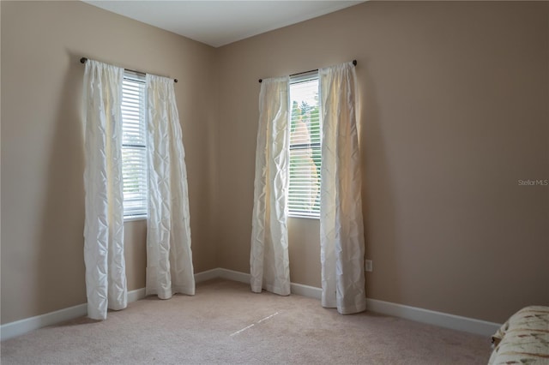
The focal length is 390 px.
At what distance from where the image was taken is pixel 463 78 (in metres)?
3.11

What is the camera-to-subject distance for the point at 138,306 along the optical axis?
12.3 ft

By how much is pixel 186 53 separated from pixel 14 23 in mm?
1771

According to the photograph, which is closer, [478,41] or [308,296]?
[478,41]

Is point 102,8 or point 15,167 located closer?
point 15,167

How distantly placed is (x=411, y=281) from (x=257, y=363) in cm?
155

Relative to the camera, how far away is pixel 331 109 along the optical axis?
371 cm

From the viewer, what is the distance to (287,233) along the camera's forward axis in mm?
4148

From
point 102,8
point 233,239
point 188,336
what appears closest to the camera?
point 188,336

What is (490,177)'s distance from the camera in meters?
3.01

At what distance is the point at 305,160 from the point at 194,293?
1817mm

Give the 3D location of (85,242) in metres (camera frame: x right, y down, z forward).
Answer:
(-1.65, 0.53, 3.40)

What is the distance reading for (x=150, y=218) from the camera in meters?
3.94

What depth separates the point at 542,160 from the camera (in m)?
2.79

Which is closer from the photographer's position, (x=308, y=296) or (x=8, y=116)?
(x=8, y=116)

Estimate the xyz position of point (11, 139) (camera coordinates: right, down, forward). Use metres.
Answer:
(-2.07, -0.34, 3.08)

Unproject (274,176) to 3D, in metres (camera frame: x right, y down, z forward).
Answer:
(0.00, -0.07, 4.12)

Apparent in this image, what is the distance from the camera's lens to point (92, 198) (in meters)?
3.42

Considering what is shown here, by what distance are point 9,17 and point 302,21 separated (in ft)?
8.47

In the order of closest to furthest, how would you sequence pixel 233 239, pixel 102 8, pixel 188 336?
pixel 188 336 → pixel 102 8 → pixel 233 239

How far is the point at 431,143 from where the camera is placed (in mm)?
3275

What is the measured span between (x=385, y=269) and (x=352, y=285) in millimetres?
327

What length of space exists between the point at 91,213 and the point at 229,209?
1693 millimetres
